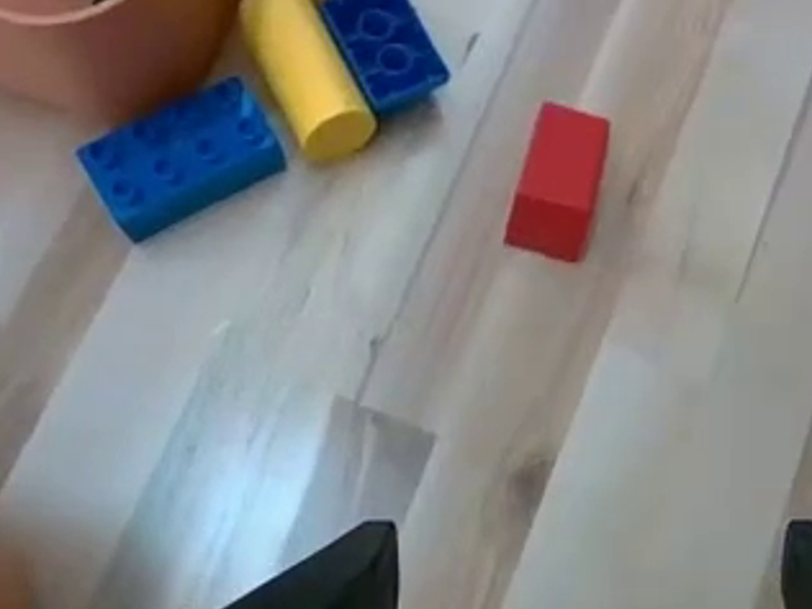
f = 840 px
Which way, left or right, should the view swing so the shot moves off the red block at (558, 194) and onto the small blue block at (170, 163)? Left.
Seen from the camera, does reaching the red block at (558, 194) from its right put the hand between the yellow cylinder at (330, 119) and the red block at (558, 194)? No.
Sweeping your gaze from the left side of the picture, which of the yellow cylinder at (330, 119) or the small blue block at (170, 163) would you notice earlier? The small blue block.
